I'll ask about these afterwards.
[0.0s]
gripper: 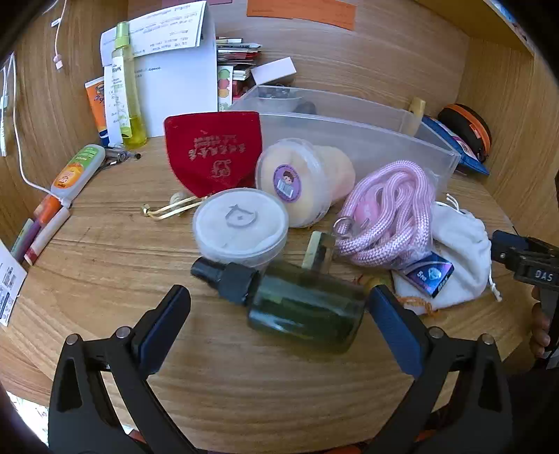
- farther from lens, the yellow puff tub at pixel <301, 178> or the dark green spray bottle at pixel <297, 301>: The yellow puff tub.
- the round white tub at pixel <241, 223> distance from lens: 13.6 cm.
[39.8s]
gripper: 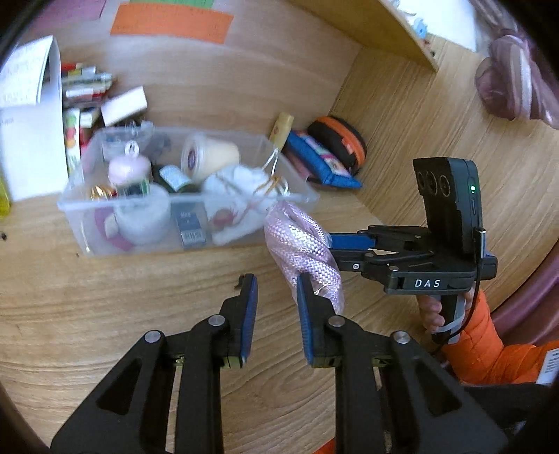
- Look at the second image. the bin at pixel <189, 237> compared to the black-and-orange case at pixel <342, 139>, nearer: The bin.
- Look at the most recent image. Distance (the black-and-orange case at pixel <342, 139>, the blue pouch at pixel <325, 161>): 7.2 cm.
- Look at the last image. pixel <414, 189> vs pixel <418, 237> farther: Pixel <414, 189>.
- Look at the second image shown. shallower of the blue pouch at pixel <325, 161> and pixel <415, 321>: Pixel <415, 321>.
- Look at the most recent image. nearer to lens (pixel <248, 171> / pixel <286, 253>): Pixel <286, 253>.
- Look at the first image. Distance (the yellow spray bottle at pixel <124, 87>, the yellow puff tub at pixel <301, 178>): 29.3 cm.
